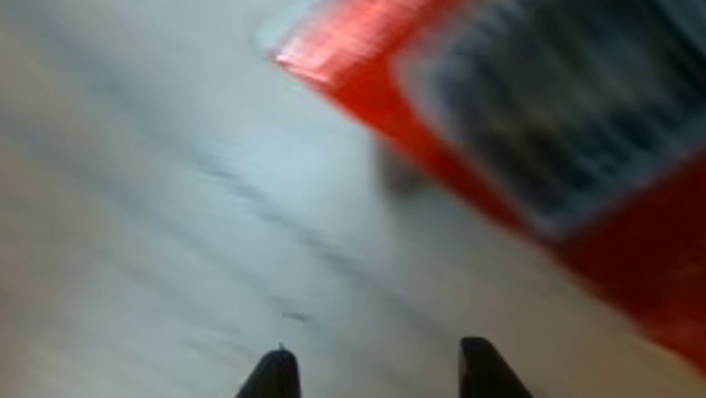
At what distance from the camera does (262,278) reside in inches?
4.79

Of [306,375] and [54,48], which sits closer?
[54,48]

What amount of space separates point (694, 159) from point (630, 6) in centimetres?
2.0

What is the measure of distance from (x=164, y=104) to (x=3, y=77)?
2.2cm

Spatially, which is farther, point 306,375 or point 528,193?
point 306,375

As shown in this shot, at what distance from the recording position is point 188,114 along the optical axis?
10.8 centimetres

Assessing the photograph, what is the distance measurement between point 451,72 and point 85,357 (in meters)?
0.08

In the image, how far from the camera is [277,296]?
12.3cm

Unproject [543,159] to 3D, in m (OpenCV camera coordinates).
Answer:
(0.022, -0.005, 0.098)

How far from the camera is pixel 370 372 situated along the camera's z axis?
5.05 inches

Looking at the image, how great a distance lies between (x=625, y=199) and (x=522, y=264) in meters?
0.02

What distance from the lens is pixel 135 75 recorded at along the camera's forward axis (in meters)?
0.11

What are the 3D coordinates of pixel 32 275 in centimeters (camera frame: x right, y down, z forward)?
(-4.9, 1.1, 13.2)

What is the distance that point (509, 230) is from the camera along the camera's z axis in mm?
107

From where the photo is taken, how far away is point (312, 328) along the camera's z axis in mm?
126

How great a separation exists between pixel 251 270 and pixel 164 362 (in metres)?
0.03

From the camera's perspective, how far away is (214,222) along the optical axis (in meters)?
0.12

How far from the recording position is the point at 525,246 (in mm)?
108

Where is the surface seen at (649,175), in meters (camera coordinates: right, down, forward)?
(0.033, -0.003, 0.096)

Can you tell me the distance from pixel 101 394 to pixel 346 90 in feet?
0.25
